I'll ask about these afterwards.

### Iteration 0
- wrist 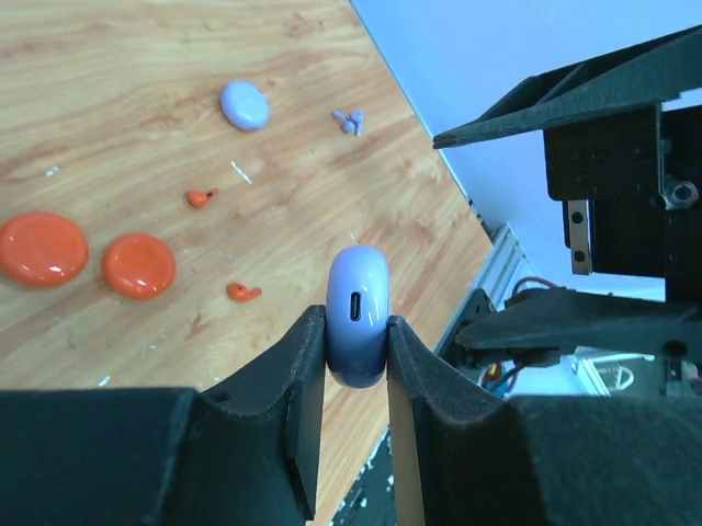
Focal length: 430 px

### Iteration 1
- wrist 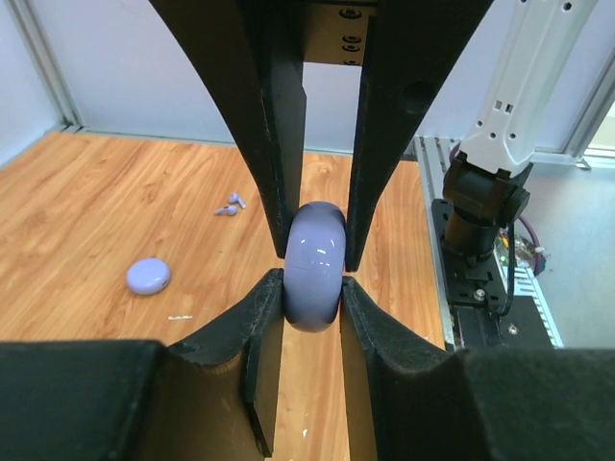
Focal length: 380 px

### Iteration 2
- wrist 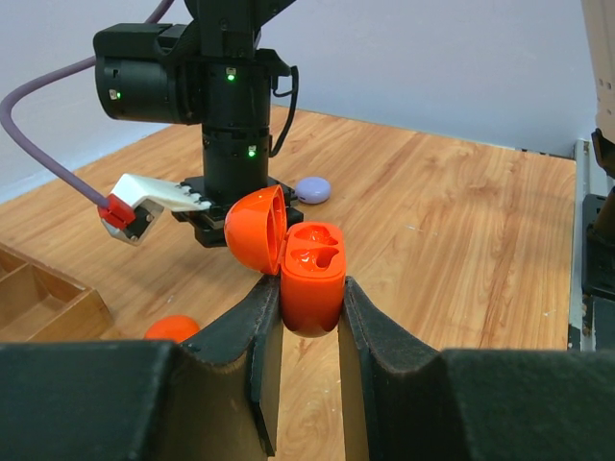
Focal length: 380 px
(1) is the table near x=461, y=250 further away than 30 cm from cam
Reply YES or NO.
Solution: YES
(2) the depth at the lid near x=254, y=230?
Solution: Measured from the camera, the lid near x=254, y=230 is 11.2 cm away.
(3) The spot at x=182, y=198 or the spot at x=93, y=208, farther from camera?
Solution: From the camera's viewpoint, the farther of the spot at x=182, y=198 and the spot at x=93, y=208 is the spot at x=93, y=208.
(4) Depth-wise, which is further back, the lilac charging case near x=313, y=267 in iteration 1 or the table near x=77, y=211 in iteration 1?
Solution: Comparing how far the lilac charging case near x=313, y=267 in iteration 1 and the table near x=77, y=211 in iteration 1 are from the camera, the farther is the table.
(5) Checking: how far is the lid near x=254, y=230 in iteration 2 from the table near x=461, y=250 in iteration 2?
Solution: Taking depth into account, the lid near x=254, y=230 in iteration 2 and the table near x=461, y=250 in iteration 2 are 37.0 cm apart.
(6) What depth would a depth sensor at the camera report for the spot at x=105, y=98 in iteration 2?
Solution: The camera is separated from the spot at x=105, y=98 in iteration 2 by 27.6 cm.
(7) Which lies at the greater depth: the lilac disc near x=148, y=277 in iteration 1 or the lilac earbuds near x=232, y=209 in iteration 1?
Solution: Of the lilac disc near x=148, y=277 in iteration 1 and the lilac earbuds near x=232, y=209 in iteration 1, the more distant from the viewpoint is the lilac earbuds.
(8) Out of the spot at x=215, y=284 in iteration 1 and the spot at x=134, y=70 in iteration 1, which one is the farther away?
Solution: Between the spot at x=215, y=284 in iteration 1 and the spot at x=134, y=70 in iteration 1, the greater distance from the camera belongs to the spot at x=134, y=70 in iteration 1.
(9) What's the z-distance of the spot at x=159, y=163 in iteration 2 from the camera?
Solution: The spot at x=159, y=163 in iteration 2 appears at a camera distance of 62.0 cm.
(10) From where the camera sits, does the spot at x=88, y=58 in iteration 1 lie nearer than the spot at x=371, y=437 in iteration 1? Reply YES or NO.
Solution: NO
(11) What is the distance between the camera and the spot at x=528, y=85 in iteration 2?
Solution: The spot at x=528, y=85 in iteration 2 sits 64.9 cm from the camera.
